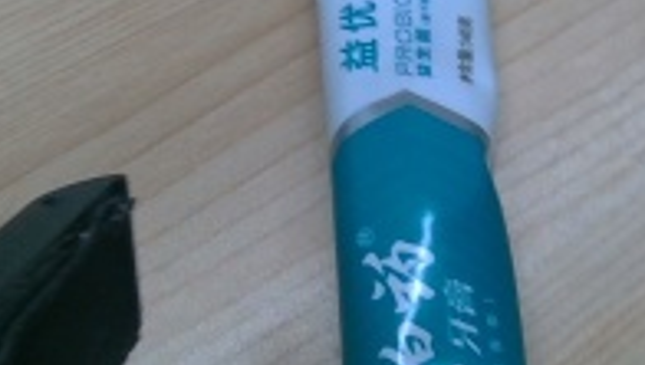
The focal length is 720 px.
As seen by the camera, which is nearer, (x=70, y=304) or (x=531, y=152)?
(x=70, y=304)

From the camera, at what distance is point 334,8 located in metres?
0.16

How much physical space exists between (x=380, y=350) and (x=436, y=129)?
0.150 feet

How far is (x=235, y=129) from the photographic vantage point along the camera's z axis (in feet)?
0.55

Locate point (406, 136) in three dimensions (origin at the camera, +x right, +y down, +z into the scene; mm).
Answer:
(17, -9, 141)

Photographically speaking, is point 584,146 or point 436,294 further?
point 584,146

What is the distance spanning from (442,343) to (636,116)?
75mm

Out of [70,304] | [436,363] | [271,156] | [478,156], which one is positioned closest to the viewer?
[70,304]

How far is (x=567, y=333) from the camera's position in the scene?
0.14 meters

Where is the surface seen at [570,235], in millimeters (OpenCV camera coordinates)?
(53, 11, 151)

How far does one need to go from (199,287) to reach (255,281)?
1.2cm

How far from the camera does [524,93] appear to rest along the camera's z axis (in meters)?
0.16

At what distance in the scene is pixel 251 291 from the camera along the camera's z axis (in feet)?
0.51

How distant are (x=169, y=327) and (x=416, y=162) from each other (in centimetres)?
6.3

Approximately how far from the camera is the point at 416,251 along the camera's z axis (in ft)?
0.42

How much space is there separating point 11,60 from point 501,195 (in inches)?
4.92

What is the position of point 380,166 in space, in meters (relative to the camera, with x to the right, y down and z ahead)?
(0.011, -0.003, 0.138)

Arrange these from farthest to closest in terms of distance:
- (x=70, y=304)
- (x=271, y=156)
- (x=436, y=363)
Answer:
(x=271, y=156), (x=436, y=363), (x=70, y=304)

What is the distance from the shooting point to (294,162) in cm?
16.4

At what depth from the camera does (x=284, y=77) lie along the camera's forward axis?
172 millimetres

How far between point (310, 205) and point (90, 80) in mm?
65

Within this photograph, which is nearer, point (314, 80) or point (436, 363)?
point (436, 363)

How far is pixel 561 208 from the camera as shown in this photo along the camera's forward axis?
0.501 ft
